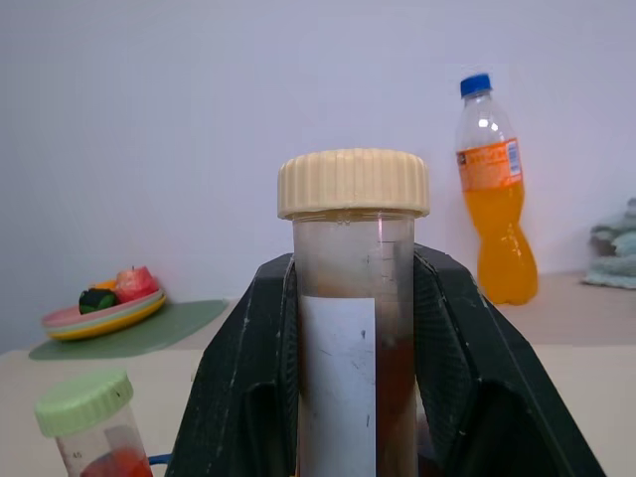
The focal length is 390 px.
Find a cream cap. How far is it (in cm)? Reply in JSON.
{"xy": [343, 178], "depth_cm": 7.5}
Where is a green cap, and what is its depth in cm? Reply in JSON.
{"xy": [76, 404], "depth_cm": 14.7}
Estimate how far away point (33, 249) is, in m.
0.859
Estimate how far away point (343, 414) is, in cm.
7.7
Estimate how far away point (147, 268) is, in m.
0.745
